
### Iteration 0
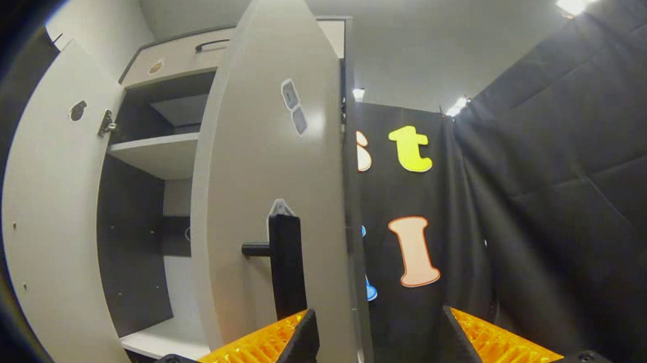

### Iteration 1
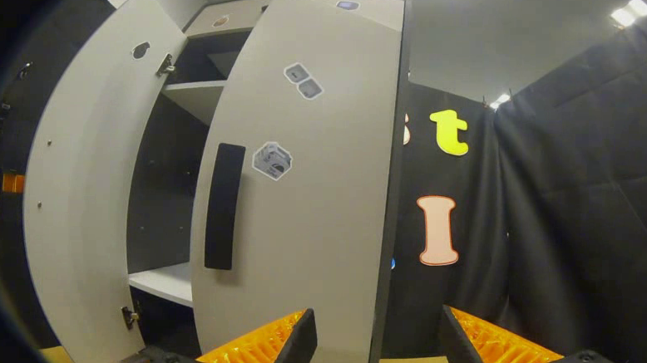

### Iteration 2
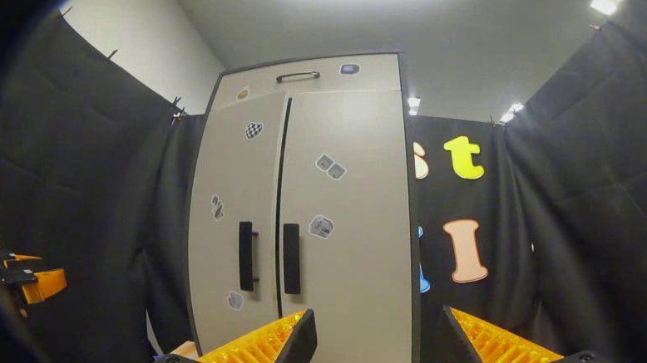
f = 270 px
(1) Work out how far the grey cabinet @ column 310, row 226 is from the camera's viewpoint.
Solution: 20 inches.
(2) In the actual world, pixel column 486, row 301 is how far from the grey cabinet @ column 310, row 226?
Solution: 36 inches.
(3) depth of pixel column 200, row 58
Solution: 75 inches.
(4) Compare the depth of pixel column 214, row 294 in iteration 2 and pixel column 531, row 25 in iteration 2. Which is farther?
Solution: Pixel column 531, row 25 in iteration 2.
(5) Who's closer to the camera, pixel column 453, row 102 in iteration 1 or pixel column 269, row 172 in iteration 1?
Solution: Pixel column 269, row 172 in iteration 1.
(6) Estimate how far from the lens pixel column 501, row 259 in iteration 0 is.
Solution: 32 inches.
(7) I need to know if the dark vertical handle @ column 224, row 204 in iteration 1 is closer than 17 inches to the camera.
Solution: Yes.
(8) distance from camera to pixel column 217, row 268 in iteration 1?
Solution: 13 inches.
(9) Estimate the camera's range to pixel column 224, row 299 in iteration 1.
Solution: 14 inches.
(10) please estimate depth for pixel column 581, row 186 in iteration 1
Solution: 21 inches.
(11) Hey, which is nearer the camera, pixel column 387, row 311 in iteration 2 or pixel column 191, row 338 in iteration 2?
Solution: Pixel column 387, row 311 in iteration 2.
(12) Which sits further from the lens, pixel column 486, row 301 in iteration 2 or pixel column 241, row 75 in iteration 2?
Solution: Pixel column 486, row 301 in iteration 2.
